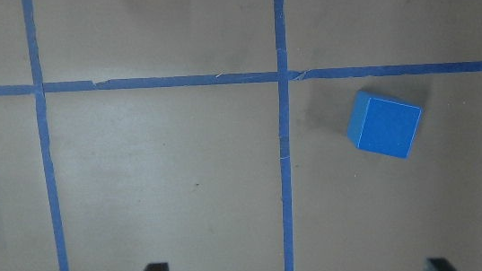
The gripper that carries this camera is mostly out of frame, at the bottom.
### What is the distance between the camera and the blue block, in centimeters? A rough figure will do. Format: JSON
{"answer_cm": 37}

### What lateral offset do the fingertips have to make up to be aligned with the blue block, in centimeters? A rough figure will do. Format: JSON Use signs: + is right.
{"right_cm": 10}

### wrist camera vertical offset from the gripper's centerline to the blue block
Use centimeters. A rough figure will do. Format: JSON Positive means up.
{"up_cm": 3}

